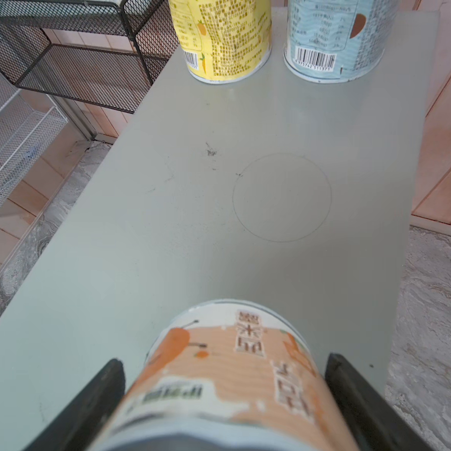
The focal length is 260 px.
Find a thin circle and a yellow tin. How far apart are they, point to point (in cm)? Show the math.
Thin circle: pixel (281, 196), depth: about 16.0 cm
Yellow tin: pixel (224, 35), depth: about 17.9 cm
Offset in the image plane: about 11.3 cm
Depth offset = 17.9 - 16.0 = 1.9 cm
Straight-line distance = sqrt(offset in the image plane^2 + depth offset^2) = sqrt(11.3^2 + 1.9^2) = 11.5 cm
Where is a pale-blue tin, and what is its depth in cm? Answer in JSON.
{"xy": [339, 35], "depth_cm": 16.3}
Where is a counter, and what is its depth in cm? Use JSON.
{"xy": [187, 218], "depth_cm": 16.6}
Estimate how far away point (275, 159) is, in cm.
17.2
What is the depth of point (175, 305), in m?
0.14
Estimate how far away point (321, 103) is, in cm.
18.5
